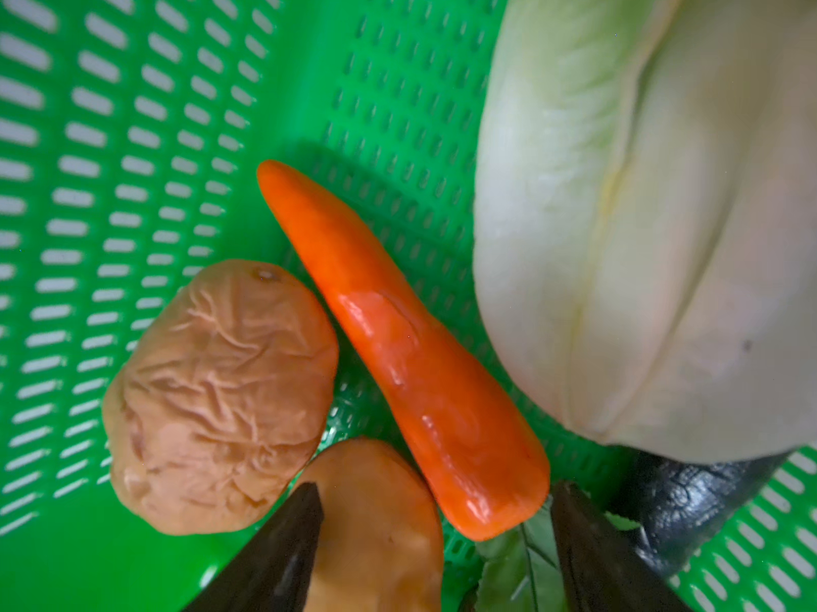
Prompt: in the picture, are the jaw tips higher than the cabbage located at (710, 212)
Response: No

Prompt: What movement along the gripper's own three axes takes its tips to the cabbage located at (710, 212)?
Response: Right 1.6 inches, up 3.0 inches, back 0.4 inches

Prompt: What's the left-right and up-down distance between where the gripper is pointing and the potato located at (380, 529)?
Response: Left 0.6 inches, down 0.4 inches

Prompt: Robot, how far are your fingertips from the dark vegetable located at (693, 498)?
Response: 3.6 inches

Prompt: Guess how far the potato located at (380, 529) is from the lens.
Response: 3.8 inches

